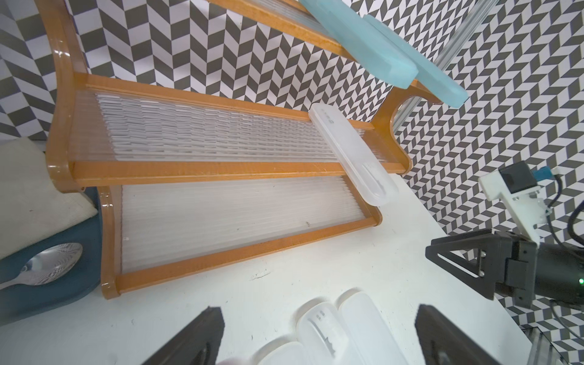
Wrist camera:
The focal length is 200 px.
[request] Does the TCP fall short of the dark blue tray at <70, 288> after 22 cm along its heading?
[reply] no
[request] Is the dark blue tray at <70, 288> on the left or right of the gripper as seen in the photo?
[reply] Should be left.
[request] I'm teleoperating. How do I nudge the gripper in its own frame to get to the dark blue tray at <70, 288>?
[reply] Shift 27.4 cm to the left, 10.7 cm down and 10.2 cm forward.
